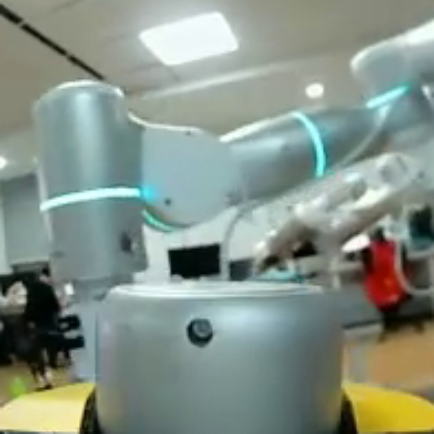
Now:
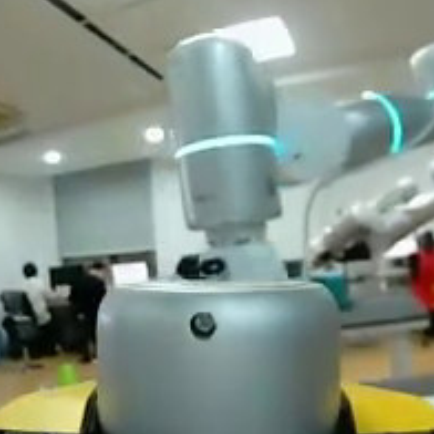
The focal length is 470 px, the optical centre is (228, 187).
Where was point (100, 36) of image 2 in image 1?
[38, 38]
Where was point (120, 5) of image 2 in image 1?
[57, 5]
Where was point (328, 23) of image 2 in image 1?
[271, 18]
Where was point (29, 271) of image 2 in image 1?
out of view
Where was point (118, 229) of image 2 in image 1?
hidden
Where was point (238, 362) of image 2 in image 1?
moved
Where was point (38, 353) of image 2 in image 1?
out of view
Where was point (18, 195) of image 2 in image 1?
out of view
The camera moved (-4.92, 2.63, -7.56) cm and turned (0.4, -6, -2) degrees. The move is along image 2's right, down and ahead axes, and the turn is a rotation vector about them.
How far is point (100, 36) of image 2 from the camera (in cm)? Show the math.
Same point in image 1: (38, 38)
Lens distortion: too large to triangulate
Estimated depth ≈ 309.2 cm
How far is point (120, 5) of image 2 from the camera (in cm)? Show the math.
Same point in image 1: (57, 5)
Lens distortion: too large to triangulate
Estimated depth ≈ 277.3 cm
